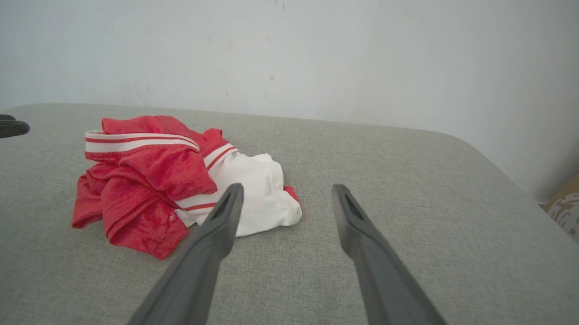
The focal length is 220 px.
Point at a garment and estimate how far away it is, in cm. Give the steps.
Location: (163, 173)
Opposite edges: (84, 174), (301, 210)
Size in pixels = sqrt((301 - 84)**2 + (210 - 174)**2) = 220 px
True size ~ 20.5 cm
Distance = focal length * true size / size in pixels = 220 * 20.5 / 220 = 20.5 cm
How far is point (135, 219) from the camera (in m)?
0.18
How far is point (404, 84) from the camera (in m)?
0.54
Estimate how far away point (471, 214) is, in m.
0.25
